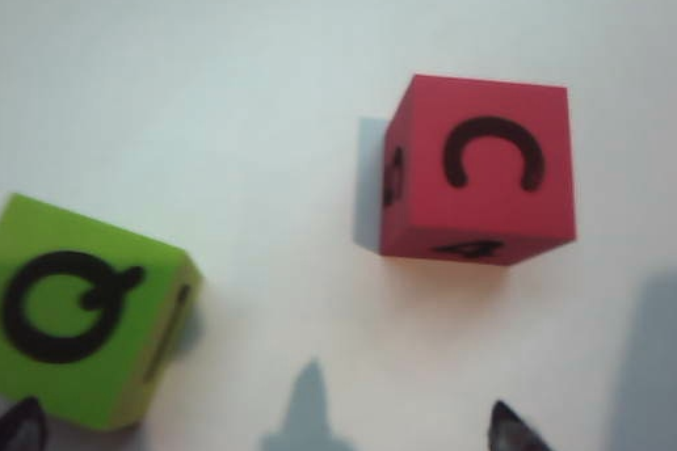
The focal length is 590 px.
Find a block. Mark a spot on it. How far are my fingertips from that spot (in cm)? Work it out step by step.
Where the fingertips would meet: pixel (263, 422), depth ≈ 9.5 cm
Block: pixel (478, 172), depth ≈ 18.2 cm
Ahead = object depth - fingertip depth = 18.2 - 9.5 = 8.7 cm
Right of the fingertips ≈ 5.7 cm
Down from the fingertips ≈ -4.1 cm
Straight-line distance = √(ahead² + right² + down²) = √(8.7² + 5.7² + (-4.1)²) = 11.2 cm
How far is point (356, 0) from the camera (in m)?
0.256
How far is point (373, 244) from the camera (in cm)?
22.3
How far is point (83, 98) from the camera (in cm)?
23.2
